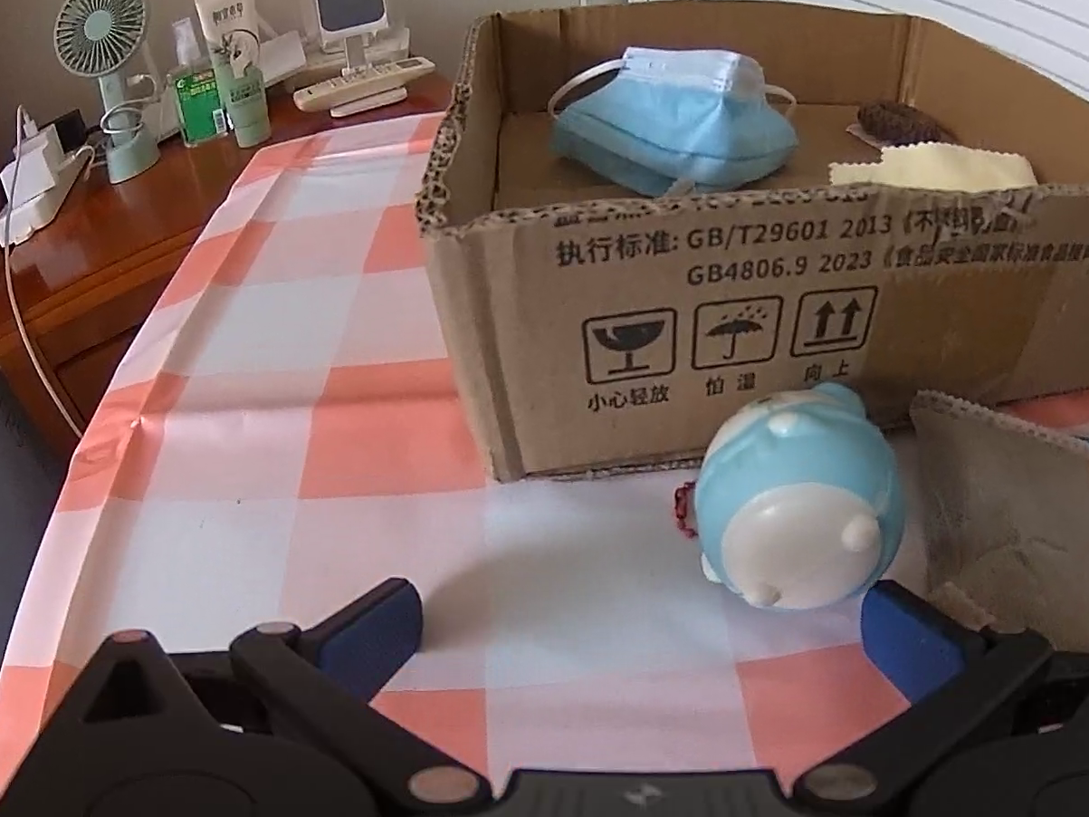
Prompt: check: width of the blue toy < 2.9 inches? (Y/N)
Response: Y

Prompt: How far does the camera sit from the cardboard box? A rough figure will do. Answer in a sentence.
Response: From the lens, the cardboard box is about 5 inches away.

